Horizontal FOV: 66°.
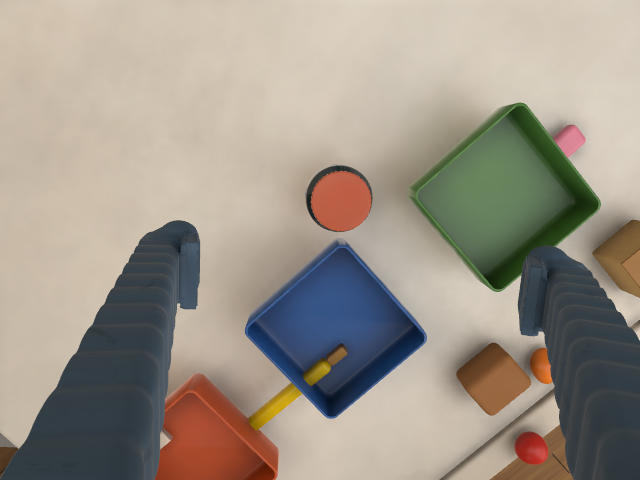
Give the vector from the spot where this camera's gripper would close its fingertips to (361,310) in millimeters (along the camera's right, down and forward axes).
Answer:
(23, 60, 247)

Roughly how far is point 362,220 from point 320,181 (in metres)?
0.057

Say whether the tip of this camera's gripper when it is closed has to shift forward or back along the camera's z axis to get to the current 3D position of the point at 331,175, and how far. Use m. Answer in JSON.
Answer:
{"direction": "forward", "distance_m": 0.178}

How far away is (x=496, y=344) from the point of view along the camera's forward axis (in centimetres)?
59.9

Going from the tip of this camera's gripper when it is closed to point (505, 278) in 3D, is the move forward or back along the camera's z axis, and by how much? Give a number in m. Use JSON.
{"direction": "forward", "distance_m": 0.215}

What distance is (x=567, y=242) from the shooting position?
0.593m

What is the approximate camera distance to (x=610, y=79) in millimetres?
561

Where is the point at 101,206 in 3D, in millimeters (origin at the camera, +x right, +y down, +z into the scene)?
(-252, -39, 566)

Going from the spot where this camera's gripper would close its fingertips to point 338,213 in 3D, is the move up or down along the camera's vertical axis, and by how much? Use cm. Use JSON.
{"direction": "up", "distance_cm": 4.5}

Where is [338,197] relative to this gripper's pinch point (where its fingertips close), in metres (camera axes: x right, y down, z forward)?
(-0.005, -0.061, 0.182)

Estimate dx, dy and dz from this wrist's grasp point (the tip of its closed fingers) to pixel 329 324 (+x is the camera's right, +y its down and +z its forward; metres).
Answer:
(-0.012, 0.076, 0.248)

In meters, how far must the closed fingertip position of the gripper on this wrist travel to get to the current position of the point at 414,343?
0.253

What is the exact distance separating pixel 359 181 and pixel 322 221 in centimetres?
5.4

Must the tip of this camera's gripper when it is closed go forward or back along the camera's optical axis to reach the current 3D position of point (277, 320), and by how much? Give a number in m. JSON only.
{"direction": "forward", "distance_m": 0.245}

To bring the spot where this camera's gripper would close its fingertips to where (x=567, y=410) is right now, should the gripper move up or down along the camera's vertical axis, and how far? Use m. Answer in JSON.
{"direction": "down", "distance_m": 0.034}

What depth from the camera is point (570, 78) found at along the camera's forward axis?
0.559 meters

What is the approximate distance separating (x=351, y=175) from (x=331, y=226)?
0.177 feet

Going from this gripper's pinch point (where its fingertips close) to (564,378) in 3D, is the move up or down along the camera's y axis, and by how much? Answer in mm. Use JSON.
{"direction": "down", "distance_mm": 28}

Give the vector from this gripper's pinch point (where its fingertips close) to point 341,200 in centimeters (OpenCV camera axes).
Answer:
(-0.2, -5.8, 18.2)

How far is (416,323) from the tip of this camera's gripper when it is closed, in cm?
23.1
